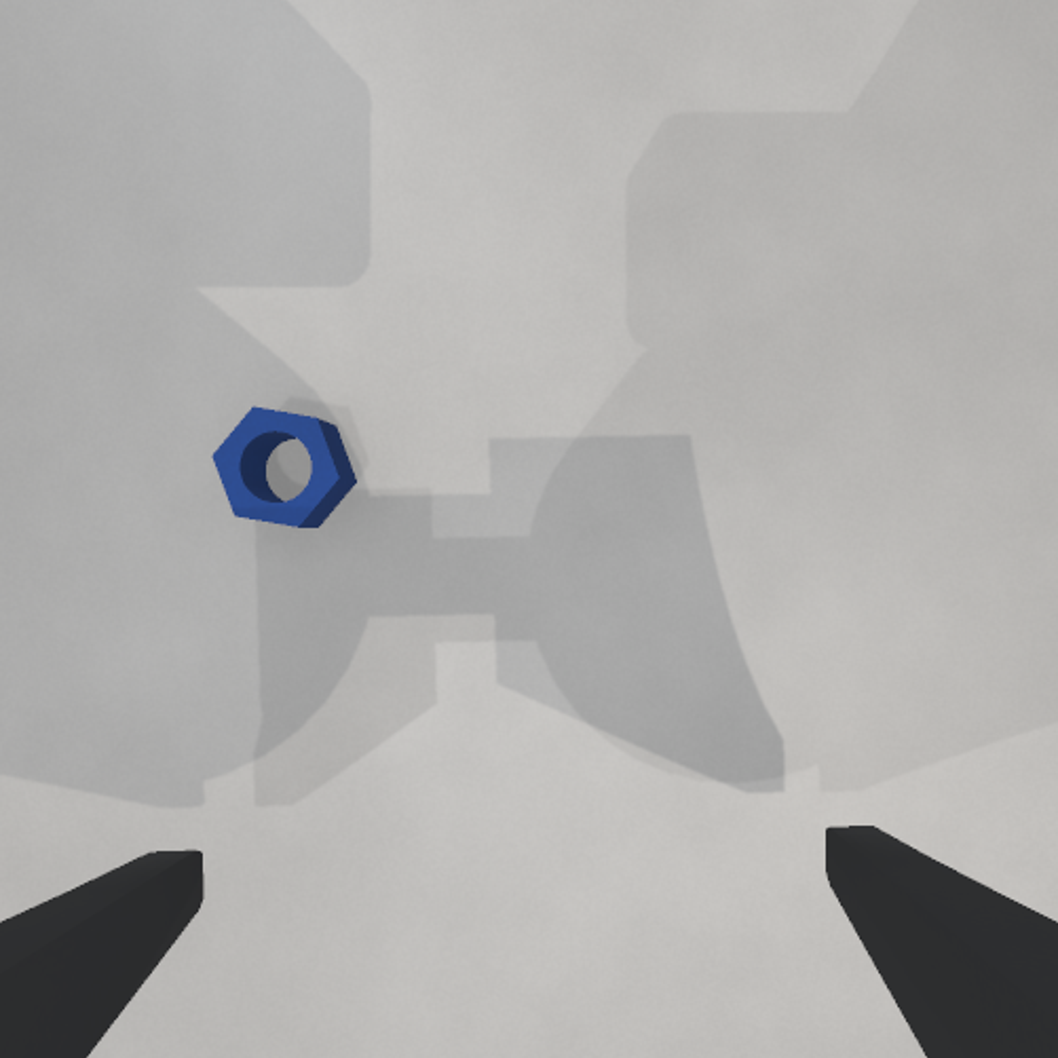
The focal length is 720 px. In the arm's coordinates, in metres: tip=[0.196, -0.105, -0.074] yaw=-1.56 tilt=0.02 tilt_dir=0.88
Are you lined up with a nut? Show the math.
Nut: pixel (252, 461)
Where the gripper would land: (528, 809)
Gap right in the picture: about -0.046 m
Gap up in the picture: about 0.067 m
Picture right, in the arm's axes = (cos(yaw), sin(yaw)) = (cos(-1.56), sin(-1.56)) = (0.011, -1.000)
Picture up, in the arm's axes = (-sin(yaw), cos(yaw)) = (1.000, 0.011)
Move = gap right * picture right + gap up * picture up = -0.046 * (0.011, -1.000) + 0.067 * (1.000, 0.011) = (0.066, 0.047) m
Target = tip + move = (0.196, -0.105) + (0.066, 0.047) = (0.262, -0.058) m
Length of the move = sqrt(0.066^2 + 0.047^2) = 0.081 m
Lined up (within 0.02 m)? 0.081 >= 0.02, so no
